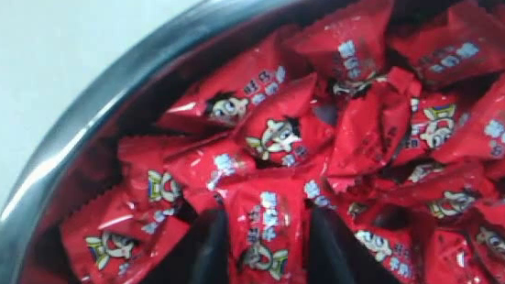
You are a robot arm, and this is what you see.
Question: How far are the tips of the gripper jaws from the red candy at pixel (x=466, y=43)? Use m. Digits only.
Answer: 0.072

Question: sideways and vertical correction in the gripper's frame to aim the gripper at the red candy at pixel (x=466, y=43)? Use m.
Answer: right by 0.050 and up by 0.050

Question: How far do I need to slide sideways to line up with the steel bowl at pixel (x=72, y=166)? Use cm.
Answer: left by 4.8

